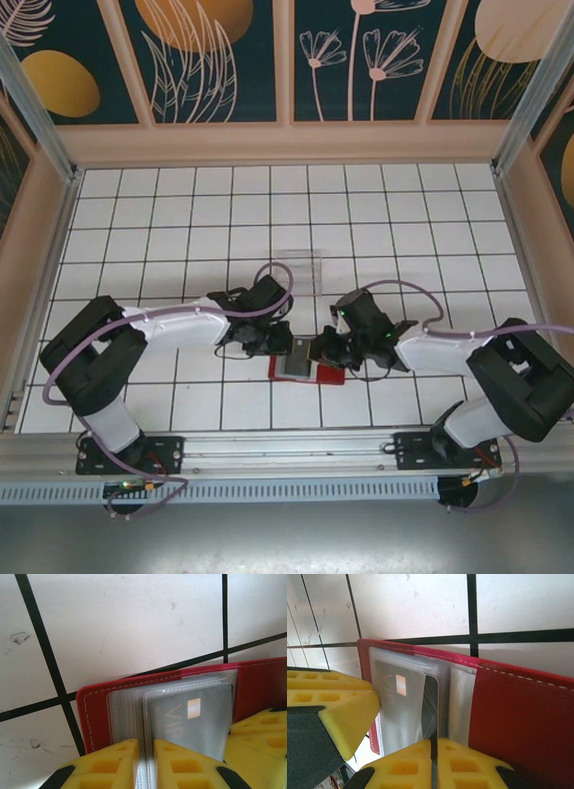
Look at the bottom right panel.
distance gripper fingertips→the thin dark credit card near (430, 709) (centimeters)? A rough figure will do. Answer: 2 centimeters
